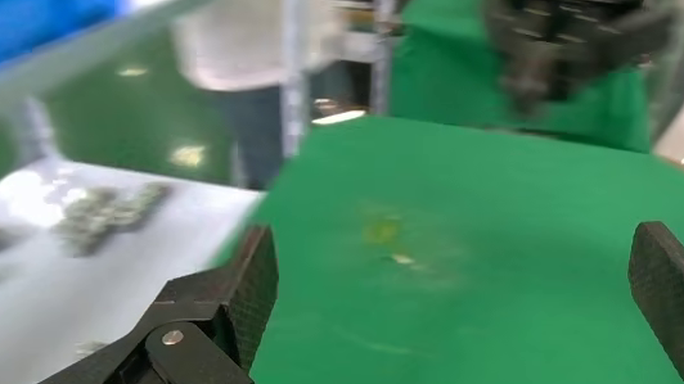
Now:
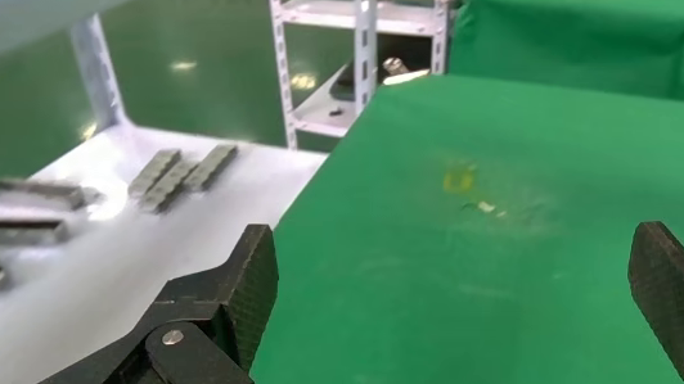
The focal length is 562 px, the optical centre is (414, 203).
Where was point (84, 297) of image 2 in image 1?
[1, 349]
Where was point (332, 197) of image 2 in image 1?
hidden
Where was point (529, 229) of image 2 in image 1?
[442, 281]
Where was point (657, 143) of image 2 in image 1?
[571, 190]
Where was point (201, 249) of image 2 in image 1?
[127, 295]
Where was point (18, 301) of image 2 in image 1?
out of view
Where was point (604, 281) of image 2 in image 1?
[508, 335]
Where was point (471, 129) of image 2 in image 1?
[396, 175]
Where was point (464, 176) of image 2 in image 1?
[384, 226]
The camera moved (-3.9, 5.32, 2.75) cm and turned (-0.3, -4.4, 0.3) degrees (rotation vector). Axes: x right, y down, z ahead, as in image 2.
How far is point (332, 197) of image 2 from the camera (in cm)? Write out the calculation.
In image 1: hidden, so can't triangulate
Depth: about 58.2 cm
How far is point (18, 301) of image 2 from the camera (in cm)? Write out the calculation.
In image 1: out of view, so can't triangulate
Depth: about 57.5 cm
